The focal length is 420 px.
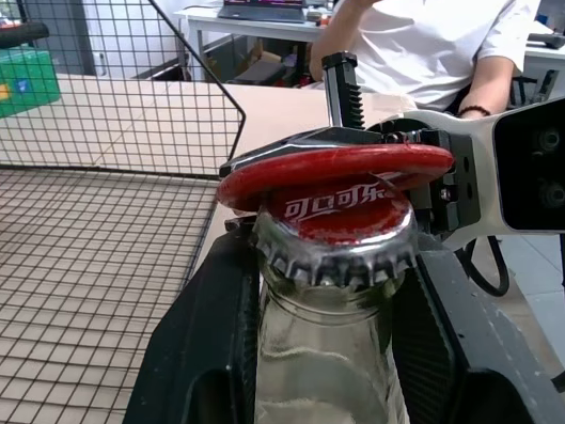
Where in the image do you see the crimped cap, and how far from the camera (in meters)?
[336, 228], 0.066 meters

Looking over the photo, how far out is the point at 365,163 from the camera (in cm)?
7.2

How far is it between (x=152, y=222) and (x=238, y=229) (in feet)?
0.955

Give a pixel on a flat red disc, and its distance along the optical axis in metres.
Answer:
(334, 169), 0.071 metres

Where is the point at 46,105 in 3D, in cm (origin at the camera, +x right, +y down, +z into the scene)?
(-32.3, -14.7, 57.1)

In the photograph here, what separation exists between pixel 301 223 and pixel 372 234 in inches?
0.44

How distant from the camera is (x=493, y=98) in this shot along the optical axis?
886mm

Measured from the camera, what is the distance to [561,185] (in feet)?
0.418

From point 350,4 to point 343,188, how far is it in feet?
2.686

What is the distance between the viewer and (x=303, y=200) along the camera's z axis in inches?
2.76

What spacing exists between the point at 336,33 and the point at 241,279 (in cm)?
87.1

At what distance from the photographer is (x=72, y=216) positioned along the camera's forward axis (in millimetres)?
365

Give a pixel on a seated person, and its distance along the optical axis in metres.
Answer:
(430, 27), 0.901 metres

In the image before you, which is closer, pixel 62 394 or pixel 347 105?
pixel 347 105

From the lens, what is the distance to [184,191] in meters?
0.403

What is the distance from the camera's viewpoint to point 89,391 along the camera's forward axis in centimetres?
22.4

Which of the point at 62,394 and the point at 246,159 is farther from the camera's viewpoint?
the point at 62,394

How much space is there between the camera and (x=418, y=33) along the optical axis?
90.8 cm

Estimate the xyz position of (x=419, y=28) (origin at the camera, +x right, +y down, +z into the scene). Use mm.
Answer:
(295, -398, 903)

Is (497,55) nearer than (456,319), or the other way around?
(456,319)
